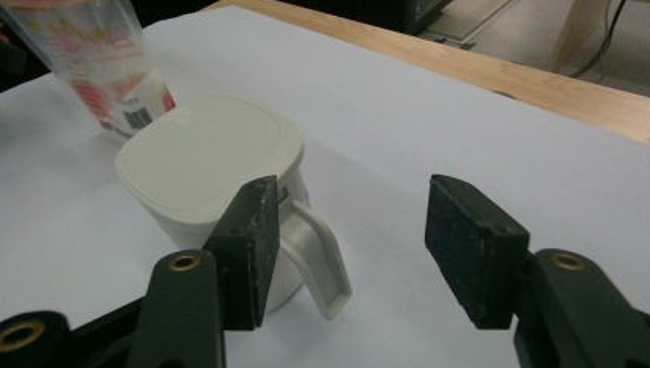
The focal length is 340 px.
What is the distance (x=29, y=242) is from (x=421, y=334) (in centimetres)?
32.5

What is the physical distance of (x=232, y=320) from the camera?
0.076 m

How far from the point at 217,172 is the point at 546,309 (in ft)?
0.430

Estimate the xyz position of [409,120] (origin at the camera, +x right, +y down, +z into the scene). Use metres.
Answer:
(0.081, -0.061, 0.327)

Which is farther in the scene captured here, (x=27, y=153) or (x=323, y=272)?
(x=27, y=153)

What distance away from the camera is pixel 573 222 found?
0.232 m

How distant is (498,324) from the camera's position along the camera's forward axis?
7.8 centimetres

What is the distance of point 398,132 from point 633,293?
198 mm

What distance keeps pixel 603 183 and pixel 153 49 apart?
566 millimetres

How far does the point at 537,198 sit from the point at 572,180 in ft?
0.112

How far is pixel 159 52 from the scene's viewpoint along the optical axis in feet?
1.637

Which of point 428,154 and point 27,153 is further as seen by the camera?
point 27,153

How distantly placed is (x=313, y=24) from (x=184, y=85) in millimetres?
231

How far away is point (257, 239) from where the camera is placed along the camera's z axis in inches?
3.06

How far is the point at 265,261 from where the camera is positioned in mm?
84

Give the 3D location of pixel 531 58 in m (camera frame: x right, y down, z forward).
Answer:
(0.925, -0.562, 1.521)

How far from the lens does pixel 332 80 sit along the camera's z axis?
391 millimetres

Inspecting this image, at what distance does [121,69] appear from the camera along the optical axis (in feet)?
0.932

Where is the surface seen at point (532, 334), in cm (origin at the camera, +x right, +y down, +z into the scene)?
(4.1, 3.0, 6.7)

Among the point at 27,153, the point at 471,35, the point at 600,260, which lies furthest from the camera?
the point at 471,35

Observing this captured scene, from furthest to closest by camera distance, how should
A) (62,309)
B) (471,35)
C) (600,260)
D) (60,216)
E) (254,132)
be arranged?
1. (471,35)
2. (60,216)
3. (62,309)
4. (600,260)
5. (254,132)

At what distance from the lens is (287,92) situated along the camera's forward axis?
1.270 ft

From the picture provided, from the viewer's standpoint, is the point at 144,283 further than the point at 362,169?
No
